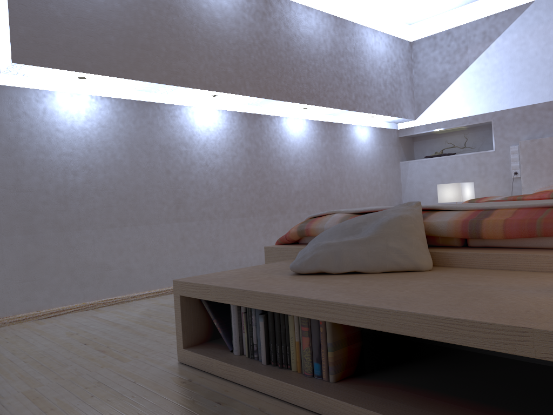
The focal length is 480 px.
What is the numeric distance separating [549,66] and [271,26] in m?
2.43

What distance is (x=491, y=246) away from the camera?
168 cm

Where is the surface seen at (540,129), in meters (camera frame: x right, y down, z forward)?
(2.32, -0.68, 4.20)

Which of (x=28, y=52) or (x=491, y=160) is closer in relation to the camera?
(x=28, y=52)

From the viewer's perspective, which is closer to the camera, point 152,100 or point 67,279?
point 67,279

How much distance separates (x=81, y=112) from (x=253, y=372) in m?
2.13

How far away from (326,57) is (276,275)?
2907 millimetres

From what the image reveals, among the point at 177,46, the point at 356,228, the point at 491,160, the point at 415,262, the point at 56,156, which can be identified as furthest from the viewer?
the point at 491,160

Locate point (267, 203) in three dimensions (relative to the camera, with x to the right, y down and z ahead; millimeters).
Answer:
(-77, -29, 3905)

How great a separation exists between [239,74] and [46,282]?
6.21ft

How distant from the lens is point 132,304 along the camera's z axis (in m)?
2.97

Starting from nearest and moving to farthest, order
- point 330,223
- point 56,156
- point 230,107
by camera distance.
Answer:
point 330,223, point 56,156, point 230,107

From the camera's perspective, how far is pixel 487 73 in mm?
4511

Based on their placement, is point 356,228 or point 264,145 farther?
point 264,145

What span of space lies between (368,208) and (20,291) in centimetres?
194

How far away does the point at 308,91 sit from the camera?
3.97 meters

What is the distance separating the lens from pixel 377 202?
494 centimetres

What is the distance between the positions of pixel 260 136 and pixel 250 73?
0.54m

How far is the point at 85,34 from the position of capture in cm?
273

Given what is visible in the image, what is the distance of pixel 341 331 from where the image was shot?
4.42 ft

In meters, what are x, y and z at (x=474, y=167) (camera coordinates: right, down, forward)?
(1.93, -0.39, 4.65)

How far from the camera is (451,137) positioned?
5.12 m

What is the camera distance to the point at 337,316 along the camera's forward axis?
1191 millimetres
